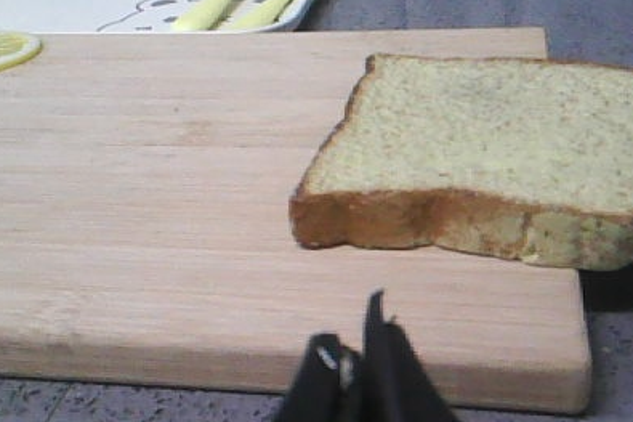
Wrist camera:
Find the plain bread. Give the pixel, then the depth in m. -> <540, 151>, 0.250 meters
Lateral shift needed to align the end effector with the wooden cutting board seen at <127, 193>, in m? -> Left by 0.081 meters.
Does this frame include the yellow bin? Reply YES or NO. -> NO.
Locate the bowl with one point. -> No bowl visible.
